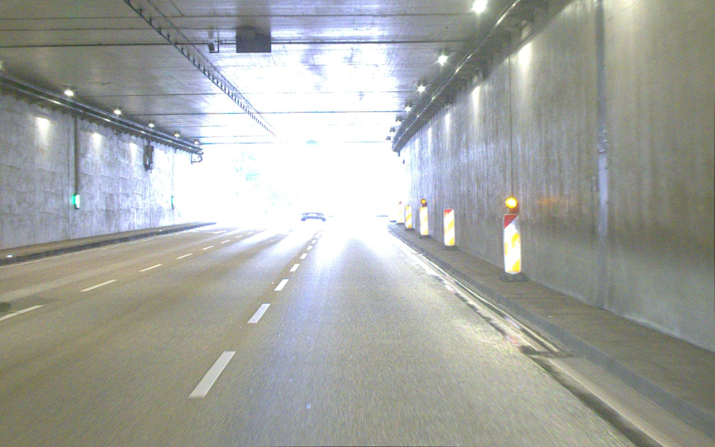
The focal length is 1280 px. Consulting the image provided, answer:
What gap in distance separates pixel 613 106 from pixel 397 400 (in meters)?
7.60

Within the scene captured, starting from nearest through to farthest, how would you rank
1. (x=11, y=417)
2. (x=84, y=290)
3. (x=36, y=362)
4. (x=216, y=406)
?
(x=11, y=417), (x=216, y=406), (x=36, y=362), (x=84, y=290)

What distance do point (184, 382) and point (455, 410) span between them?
2481 millimetres

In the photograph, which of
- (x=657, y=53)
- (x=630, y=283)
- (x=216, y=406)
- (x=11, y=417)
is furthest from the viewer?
(x=630, y=283)

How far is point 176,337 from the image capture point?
46.1 ft

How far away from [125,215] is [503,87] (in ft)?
86.7

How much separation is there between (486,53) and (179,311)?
496 inches

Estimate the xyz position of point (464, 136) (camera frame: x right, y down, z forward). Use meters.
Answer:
(3.27, -2.43, 38.04)

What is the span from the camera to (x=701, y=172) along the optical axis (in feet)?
39.7

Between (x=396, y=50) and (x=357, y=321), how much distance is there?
15.8 m

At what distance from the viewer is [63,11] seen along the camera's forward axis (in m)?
24.4

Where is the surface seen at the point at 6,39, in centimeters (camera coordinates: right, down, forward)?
(-772, -395, 2825)

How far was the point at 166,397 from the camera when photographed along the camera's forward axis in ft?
32.1

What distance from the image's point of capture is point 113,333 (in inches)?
562

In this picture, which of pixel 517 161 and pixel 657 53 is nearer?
pixel 657 53

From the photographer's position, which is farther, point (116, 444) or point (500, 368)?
point (500, 368)

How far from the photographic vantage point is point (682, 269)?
41.7 feet

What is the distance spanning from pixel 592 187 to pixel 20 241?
70.6 feet

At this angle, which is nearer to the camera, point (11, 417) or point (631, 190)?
point (11, 417)

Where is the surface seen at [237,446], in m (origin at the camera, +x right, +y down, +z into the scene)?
(-0.73, 1.40, 7.94)

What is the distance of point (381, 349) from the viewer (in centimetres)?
1324

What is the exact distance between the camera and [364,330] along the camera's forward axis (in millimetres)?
15000

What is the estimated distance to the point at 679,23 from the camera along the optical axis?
12834mm
